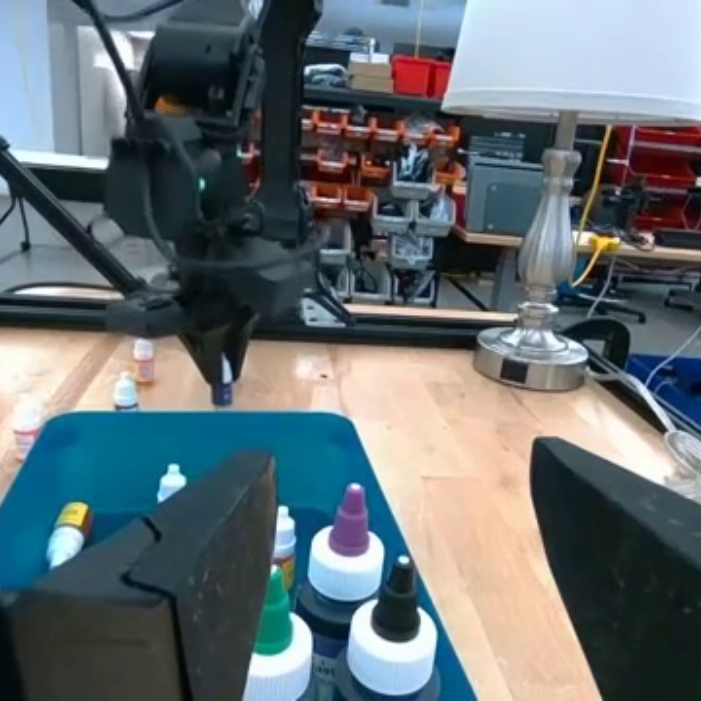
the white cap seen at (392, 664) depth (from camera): 19 cm
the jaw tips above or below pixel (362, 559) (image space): above
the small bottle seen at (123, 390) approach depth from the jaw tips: 37 cm
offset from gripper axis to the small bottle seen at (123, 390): 19 cm left; 15 cm down
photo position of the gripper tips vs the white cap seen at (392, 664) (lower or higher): higher
